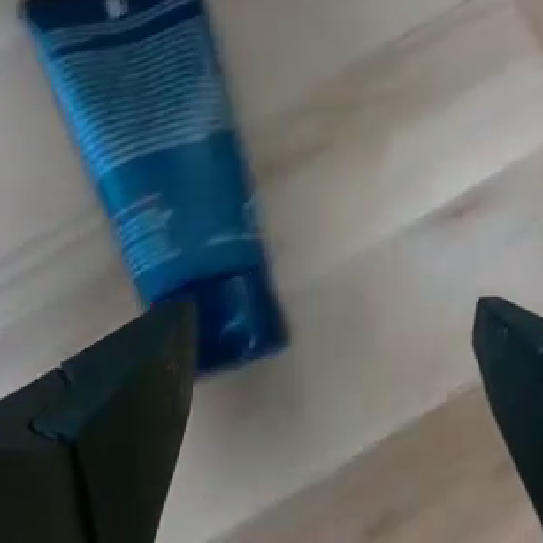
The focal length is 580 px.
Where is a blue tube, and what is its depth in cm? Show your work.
Location: (154, 154)
Edge pixels: (98, 192), (241, 150)
Span in the image = sqrt((241 - 98)^2 + (192 - 150)^2) = 149 px
True span: about 3.4 cm
Depth = focal length * true span / span in the image = 580 * 3.4 / 149 = 13.2 cm
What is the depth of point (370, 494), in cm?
15.0
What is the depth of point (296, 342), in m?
0.15
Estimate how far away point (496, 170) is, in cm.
15.4
